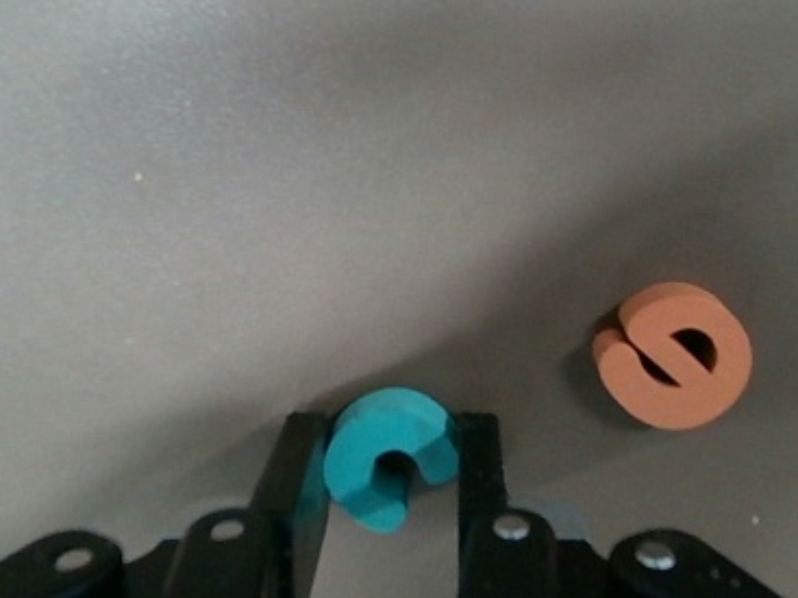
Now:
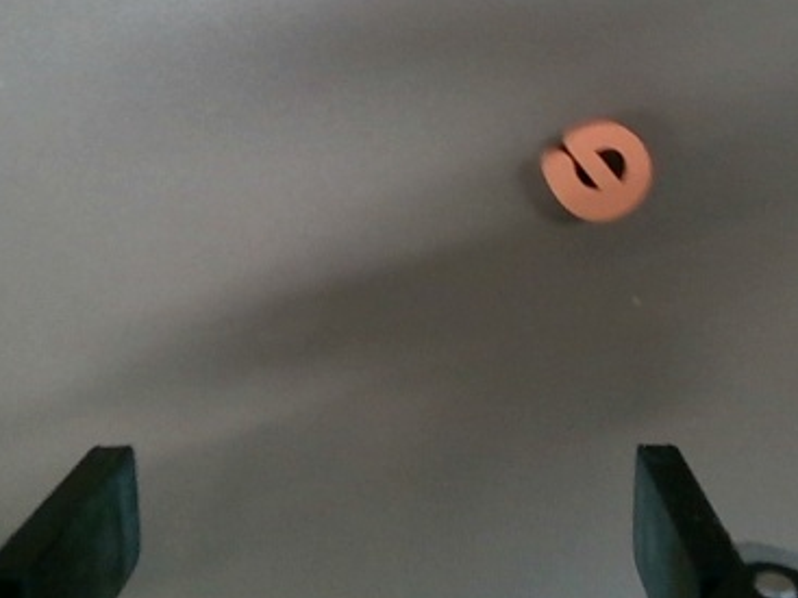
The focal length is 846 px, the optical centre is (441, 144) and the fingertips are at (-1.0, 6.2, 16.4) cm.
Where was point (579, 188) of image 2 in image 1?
[652, 388]
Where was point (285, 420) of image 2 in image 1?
out of view
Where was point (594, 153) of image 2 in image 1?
[667, 337]
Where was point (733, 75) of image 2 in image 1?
out of view
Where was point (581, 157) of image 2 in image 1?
[649, 346]
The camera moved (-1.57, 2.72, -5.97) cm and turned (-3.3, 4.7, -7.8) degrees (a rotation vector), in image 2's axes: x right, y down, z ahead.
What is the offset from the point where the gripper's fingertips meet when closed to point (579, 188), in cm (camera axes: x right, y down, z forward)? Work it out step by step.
Match in image 1: (652, 388)
Lens distortion: small
Corrected for the turn = (652, 388) rotated by (3.3, -4.7, 7.8) degrees = (547, 354)
Disparity in y = 354 - 188 = 166 px
Pixels from centre = 354 - 144 = 210 px
Depth = (focal length × move down - pixels from centre × move ahead) / disparity = (846 × 2.72 - 210 × (-5.97)) / 166 = (2301.12 - (-1253.7)) / 166 = 3554.82 / 166 = 21.4 cm
Right of the camera = (x - centre x) × depth / focal length = (579 - 441) × 21.4 / 846 = 3.5 cm
Down from the camera = (y - centre y) × depth / focal length = (188 - 144) × 21.4 / 846 = 1.1 cm
From the fingertips = (right, down, depth) - fingertips = (3.5, 1.1, 21.4) - (-1.0, 6.2, 16.4) = (4.5, -5.1, 5.0) cm
Between the fingers? no
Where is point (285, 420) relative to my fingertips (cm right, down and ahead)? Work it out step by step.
Match in image 1: out of view, so can't triangulate
Estimated depth ≈ 23.4 cm
Right of the camera = (x - centre x) × depth / focal length = (285 - 441) × 23.4 / 846 = -4.3 cm
Down from the camera = (y - centre y) × depth / focal length = (420 - 144) × 23.4 / 846 = 7.6 cm
From the fingertips = (right, down, depth) - fingertips = (-4.3, 7.6, 23.4) - (-1.0, 6.2, 16.4) = (-3.3, 1.4, 7.0) cm
Between the fingers? no
